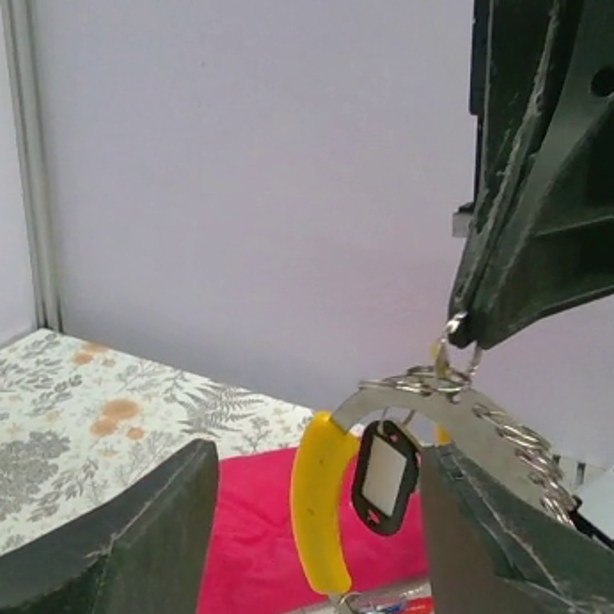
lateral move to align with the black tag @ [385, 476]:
right: 2 centimeters
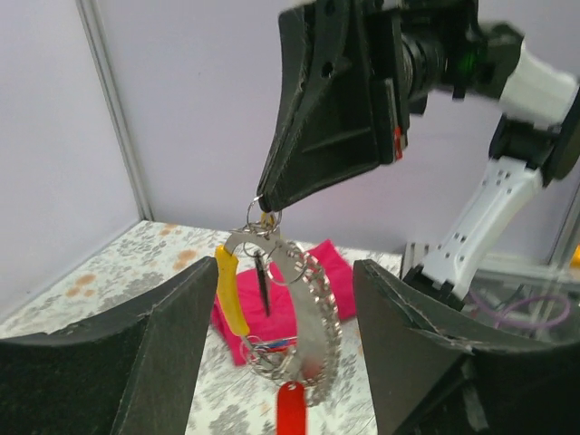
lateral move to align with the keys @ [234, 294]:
left: 3 centimeters
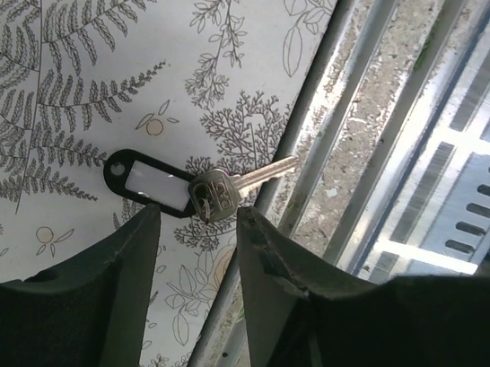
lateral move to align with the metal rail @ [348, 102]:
right: 7 centimeters
